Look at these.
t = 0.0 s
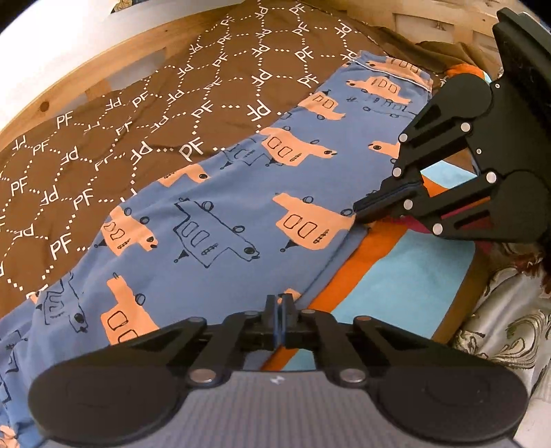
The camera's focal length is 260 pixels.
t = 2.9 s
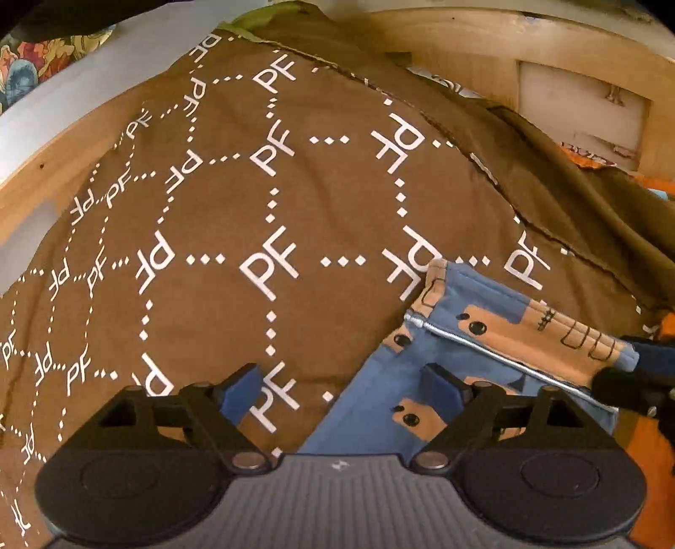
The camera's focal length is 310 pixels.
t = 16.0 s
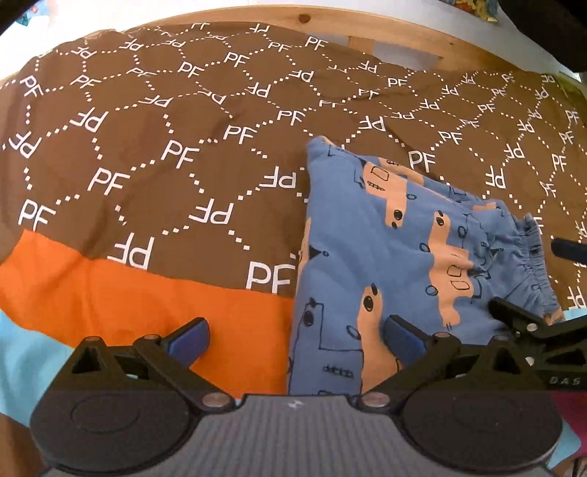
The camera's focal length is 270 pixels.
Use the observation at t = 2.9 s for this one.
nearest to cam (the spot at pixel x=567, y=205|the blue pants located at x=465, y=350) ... blue pants located at x=465, y=350
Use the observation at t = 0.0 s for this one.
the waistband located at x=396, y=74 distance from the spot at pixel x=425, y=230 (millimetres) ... 280
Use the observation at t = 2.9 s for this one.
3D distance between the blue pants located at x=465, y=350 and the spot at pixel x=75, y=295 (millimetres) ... 273
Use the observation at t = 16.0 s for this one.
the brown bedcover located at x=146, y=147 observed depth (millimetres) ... 206
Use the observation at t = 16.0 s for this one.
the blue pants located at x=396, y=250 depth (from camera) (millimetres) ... 176
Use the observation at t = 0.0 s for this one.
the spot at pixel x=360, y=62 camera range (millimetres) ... 323
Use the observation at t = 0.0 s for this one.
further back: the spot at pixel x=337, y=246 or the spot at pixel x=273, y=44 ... spot at pixel x=273, y=44
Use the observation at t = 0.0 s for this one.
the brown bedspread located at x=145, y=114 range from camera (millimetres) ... 332
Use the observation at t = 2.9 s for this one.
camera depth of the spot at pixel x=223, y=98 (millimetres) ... 188
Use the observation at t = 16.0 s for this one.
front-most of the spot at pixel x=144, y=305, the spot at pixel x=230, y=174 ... spot at pixel x=144, y=305
